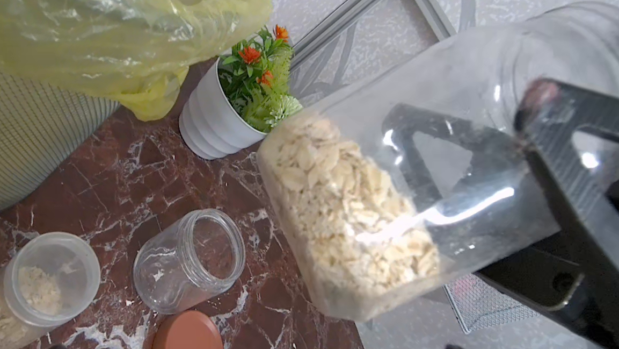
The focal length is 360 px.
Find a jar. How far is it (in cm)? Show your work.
Location: (402, 186)
Edges: (428, 49), (523, 247)
Span in the image = √((523 − 428)² + (247 − 49)²) = 220 px
Actual span ≈ 6.9 cm
Depth = focal length × actual span ÷ span in the image = 360 × 6.9 ÷ 220 = 11.3 cm
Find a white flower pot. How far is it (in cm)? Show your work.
Location: (216, 133)
Edges: (193, 91), (235, 152)
Span in the image = √((235 − 193)² + (152 − 91)²) = 74 px
Actual span ≈ 10.3 cm
Depth = focal length × actual span ÷ span in the image = 360 × 10.3 ÷ 74 = 50.1 cm
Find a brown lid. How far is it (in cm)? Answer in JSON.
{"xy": [187, 341], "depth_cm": 39.7}
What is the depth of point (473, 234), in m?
0.110
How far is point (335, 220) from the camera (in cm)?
9.9
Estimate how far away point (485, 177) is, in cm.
10.6
